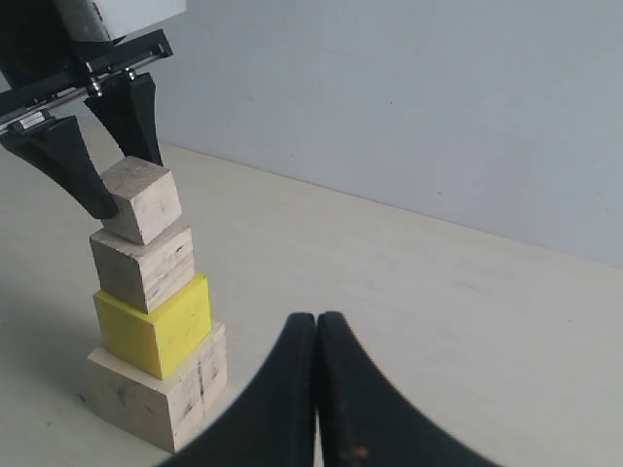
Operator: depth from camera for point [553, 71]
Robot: I'd estimate 57.6 centimetres.
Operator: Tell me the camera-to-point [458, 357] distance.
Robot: Its depth is about 50.8 centimetres.
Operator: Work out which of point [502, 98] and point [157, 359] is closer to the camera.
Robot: It's point [157, 359].
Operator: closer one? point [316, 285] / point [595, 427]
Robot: Closer: point [595, 427]
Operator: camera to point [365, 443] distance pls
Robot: Depth: 6.6 centimetres.
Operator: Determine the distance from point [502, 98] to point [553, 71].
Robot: Around 6.3 centimetres.
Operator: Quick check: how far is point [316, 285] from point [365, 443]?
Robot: I'd say 52.5 centimetres.
